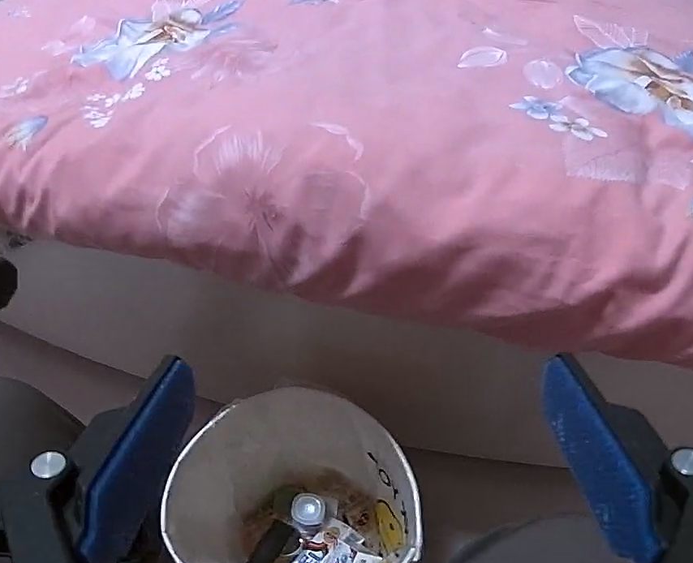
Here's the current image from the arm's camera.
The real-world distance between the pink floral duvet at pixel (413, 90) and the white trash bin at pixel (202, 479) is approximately 44.5 cm.
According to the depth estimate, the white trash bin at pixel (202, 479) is 49.6 cm from the camera.
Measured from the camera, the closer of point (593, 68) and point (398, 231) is point (398, 231).
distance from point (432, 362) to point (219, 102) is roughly 45.1 cm
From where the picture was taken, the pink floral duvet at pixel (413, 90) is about 39.8 cm away.
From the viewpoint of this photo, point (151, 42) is 53.6 cm away.
